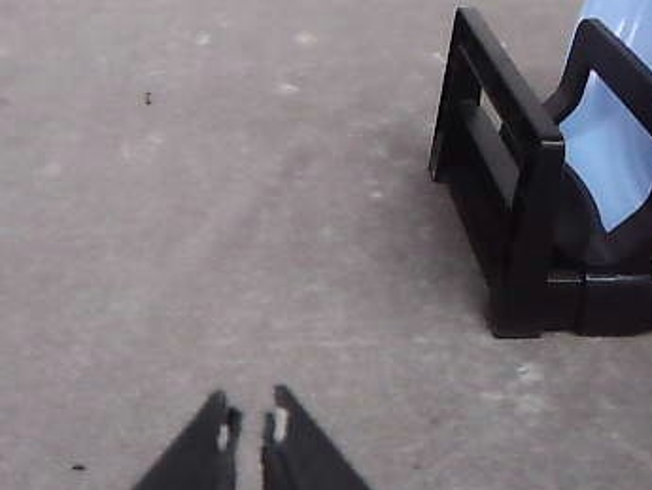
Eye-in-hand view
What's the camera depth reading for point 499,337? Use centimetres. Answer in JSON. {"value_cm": 31.7}
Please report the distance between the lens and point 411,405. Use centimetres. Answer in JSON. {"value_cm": 28.5}
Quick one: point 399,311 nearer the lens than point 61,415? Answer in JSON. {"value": false}
